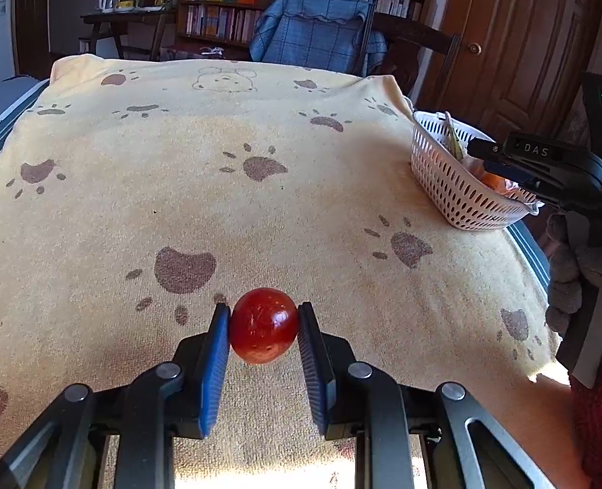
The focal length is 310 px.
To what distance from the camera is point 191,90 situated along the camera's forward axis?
39.1 centimetres

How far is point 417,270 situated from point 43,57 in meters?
5.299

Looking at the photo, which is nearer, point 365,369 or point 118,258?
point 365,369

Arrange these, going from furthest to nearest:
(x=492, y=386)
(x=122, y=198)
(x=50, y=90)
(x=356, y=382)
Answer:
(x=50, y=90) > (x=122, y=198) > (x=492, y=386) > (x=356, y=382)

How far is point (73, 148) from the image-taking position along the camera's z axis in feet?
0.824

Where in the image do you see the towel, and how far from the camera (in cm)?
(116,212), 21.5 cm

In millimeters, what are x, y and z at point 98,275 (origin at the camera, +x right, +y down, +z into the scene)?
(-134, 22, 175)

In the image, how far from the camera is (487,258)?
0.962ft

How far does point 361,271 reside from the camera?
0.238 m

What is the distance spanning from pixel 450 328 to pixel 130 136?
1.159 feet

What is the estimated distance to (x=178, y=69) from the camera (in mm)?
433

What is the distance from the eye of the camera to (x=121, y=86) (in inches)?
14.50

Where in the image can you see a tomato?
[264,326]

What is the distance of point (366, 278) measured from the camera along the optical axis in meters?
0.234

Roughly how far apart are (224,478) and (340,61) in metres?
1.468

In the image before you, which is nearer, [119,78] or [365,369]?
[365,369]

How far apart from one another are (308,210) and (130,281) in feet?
0.521

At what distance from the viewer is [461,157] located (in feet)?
1.178

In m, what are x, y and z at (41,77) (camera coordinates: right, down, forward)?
(-2.965, -1.961, 2.252)
